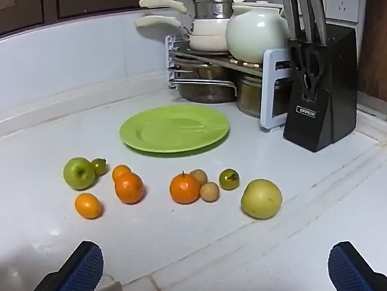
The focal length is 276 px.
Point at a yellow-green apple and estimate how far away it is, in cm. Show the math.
Position in the image: (261, 199)
Endpoints: (243, 192), (280, 208)
Size in pixels = √((280 - 243)² + (208 - 192)²) = 40 px
Physical size ≈ 5.0 cm
Distance from the camera = focal length × physical size / size in pixels = 276 × 5.0 / 40 = 34.5 cm
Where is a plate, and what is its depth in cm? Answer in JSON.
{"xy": [174, 129], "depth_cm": 56.3}
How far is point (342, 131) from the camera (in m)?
0.529
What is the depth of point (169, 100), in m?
0.737
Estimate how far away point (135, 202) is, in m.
0.372
